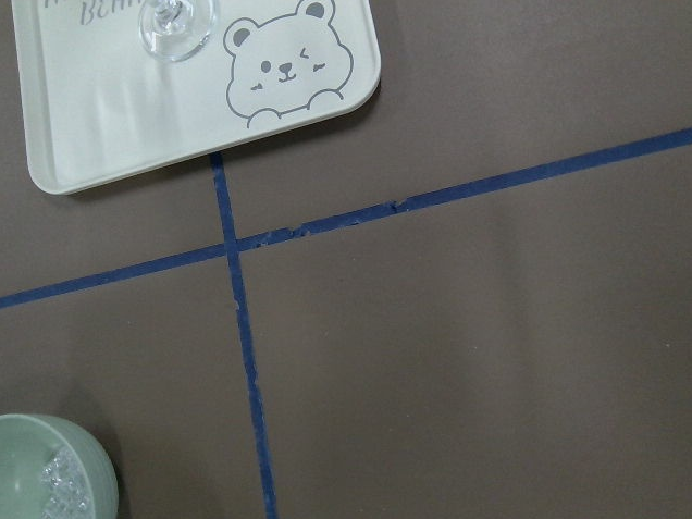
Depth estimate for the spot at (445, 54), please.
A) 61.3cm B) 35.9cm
B) 35.9cm
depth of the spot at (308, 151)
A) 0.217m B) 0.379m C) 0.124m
B) 0.379m
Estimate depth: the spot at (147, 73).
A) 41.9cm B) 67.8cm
A) 41.9cm
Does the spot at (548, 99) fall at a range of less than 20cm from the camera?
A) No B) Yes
A) No
